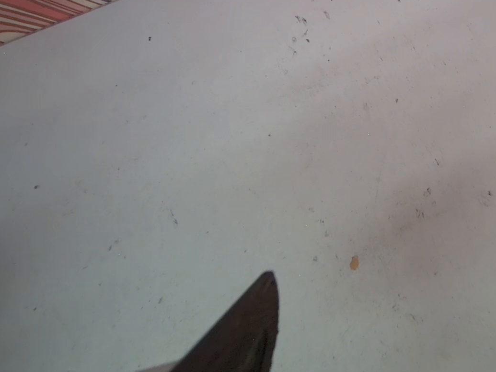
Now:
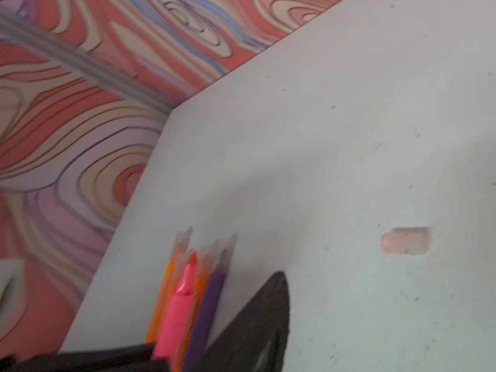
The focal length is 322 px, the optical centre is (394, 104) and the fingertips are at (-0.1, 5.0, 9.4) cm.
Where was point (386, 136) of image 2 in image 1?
[128, 228]
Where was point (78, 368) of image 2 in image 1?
out of view
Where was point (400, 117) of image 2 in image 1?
[152, 197]
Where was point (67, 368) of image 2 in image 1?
out of view
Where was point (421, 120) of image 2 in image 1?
[182, 199]
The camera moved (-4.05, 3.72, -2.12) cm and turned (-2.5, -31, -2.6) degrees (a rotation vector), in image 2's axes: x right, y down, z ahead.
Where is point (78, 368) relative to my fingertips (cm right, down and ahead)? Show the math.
In image 1: out of view, so can't triangulate
Depth by eye ≈ 20.8 cm
Right of the camera ≈ -20.5 cm
Down from the camera ≈ 16.1 cm
Offset = (right, down, depth) - fingertips = (-20.5, 16.1, 20.8) - (-0.1, 5.0, 9.4) = (-20.4, 11.1, 11.4) cm
Between the fingers? no
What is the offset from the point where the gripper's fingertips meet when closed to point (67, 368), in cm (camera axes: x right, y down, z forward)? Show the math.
In image 1: out of view, so can't triangulate
Depth by eye ≈ 20.6 cm
Right of the camera ≈ -21.0 cm
Down from the camera ≈ 15.9 cm
Offset = (right, down, depth) - fingertips = (-21.0, 15.9, 20.6) - (-0.1, 5.0, 9.4) = (-20.9, 10.9, 11.2) cm
Between the fingers? no
